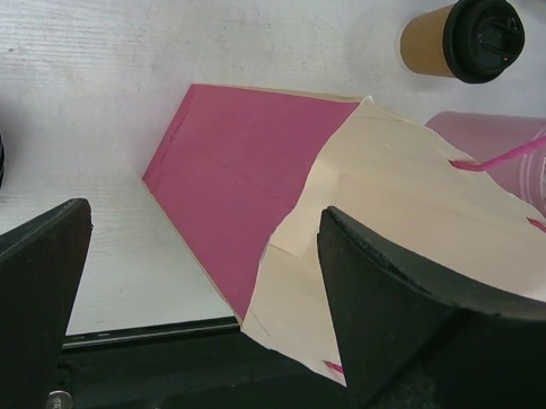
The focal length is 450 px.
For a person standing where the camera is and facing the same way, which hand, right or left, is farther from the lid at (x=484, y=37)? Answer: Left
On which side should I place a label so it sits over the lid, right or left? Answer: Right
